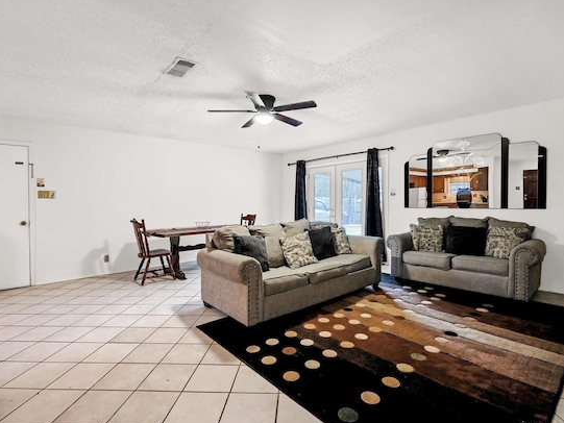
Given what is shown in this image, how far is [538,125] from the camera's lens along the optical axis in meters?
3.73

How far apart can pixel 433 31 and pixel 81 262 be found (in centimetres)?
531

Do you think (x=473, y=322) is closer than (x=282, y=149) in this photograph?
Yes

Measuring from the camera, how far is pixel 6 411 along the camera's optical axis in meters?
1.66

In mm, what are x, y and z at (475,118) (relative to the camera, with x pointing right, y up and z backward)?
(2762, 1332, -4226)

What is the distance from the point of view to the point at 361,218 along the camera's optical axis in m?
5.79

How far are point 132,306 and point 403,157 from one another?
4573 mm

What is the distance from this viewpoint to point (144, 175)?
519 centimetres

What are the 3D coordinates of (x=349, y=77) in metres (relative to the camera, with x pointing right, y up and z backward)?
(0.67, 1.32, -2.90)

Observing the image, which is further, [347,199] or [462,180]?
[347,199]

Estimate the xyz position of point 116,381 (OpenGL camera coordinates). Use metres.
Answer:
(-1.08, -1.11, -1.93)

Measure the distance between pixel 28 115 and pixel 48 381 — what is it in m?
3.67

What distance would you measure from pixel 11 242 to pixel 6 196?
632 millimetres

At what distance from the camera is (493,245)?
3.72 m

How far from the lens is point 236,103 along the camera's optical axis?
11.8 feet

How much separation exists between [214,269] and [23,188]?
3.29m

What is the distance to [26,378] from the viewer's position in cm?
197

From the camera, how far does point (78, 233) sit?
4565 mm

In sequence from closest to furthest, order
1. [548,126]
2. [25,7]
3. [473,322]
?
[25,7] < [473,322] < [548,126]

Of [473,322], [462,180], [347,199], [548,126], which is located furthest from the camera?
[347,199]

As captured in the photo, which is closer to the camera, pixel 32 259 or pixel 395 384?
pixel 395 384

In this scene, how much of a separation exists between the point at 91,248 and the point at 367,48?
4769 mm

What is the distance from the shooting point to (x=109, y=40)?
2197 mm
